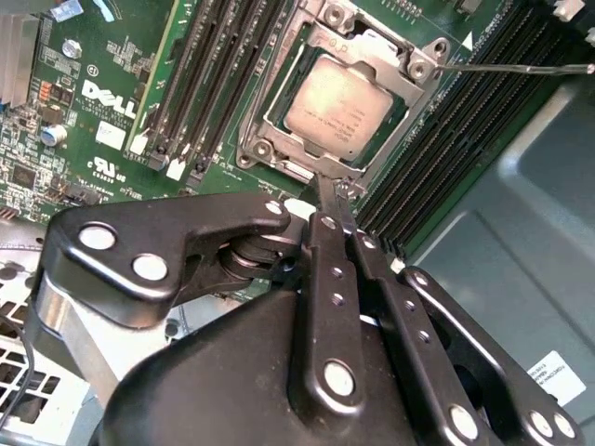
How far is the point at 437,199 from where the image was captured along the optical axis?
20.9 centimetres

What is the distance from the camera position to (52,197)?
207 millimetres

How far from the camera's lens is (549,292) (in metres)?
0.144

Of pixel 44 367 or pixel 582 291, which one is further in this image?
pixel 44 367

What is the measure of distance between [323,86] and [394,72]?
33 millimetres

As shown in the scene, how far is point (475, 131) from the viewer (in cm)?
18.8

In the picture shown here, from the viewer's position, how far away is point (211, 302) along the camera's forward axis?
0.874ft

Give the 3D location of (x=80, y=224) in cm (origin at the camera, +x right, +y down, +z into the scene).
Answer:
(-4.1, 0.1, 6.9)

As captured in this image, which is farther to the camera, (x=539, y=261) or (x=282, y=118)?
(x=282, y=118)

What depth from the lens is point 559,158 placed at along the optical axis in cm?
17.2

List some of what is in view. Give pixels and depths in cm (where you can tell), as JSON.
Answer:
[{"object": "thin locking lever", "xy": [521, 66]}, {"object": "cpu cover", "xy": [366, 42], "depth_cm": 15.8}]

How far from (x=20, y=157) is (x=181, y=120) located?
0.093m

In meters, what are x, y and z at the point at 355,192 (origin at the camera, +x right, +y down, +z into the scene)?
(0.033, -0.016, 0.206)

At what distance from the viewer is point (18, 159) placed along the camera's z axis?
7.66 inches

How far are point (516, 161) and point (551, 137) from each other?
0.063ft

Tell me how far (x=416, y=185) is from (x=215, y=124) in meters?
0.113

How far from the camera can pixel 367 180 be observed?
0.204 meters

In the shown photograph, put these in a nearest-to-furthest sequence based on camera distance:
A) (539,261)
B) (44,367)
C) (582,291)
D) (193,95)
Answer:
(582,291) < (539,261) < (193,95) < (44,367)
